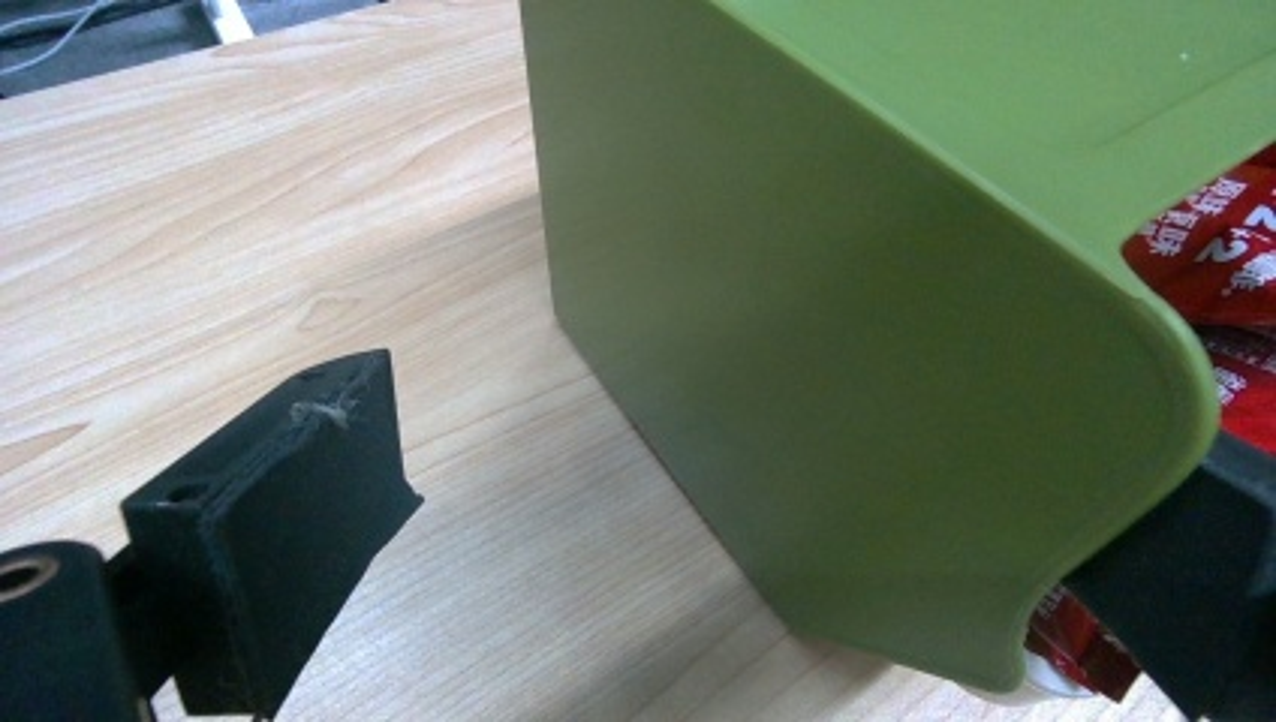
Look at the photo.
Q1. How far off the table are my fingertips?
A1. 7.5 centimetres.

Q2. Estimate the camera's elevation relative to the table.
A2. 17.2 centimetres.

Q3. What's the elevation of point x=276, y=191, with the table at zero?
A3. 0.0 centimetres.

